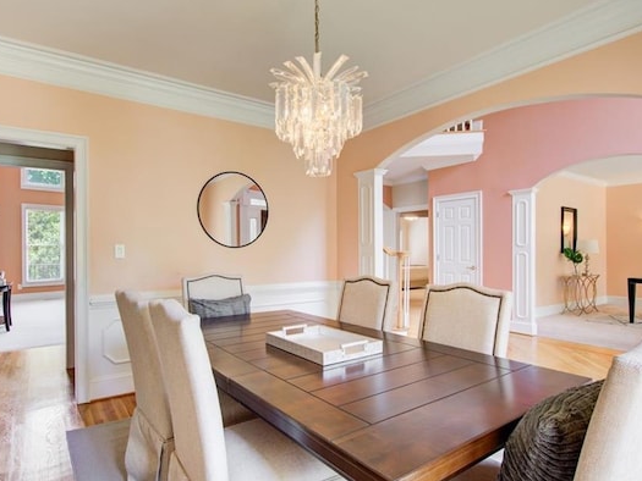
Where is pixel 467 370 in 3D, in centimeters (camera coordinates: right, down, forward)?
(59, 52, 157)

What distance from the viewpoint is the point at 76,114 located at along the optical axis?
2981 mm

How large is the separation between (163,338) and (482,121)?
5.92 m

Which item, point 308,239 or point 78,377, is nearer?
point 78,377

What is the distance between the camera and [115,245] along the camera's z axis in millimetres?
3143

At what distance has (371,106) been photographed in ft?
12.6

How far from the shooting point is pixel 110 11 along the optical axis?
2.32 m

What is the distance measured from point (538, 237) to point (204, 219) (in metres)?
5.46

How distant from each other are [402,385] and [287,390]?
415 millimetres

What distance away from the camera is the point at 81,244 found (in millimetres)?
2989

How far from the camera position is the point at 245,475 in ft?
4.25

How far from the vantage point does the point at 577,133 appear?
5.16 meters

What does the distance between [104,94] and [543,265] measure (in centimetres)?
670

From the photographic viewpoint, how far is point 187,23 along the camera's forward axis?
2.46m

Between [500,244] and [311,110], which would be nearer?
[311,110]

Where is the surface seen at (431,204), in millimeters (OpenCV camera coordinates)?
(1856, -614, 6540)

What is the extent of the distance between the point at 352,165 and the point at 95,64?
8.35 feet

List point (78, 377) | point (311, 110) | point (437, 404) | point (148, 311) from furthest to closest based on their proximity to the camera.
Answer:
1. point (78, 377)
2. point (311, 110)
3. point (148, 311)
4. point (437, 404)

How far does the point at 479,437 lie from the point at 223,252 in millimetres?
3016

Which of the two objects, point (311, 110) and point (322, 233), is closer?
point (311, 110)

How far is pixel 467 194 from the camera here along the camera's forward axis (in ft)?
19.8

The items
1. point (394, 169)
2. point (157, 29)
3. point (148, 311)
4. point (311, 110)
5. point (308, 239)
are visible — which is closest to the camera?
point (148, 311)

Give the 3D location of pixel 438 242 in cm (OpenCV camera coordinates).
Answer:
(194, 3, 640)
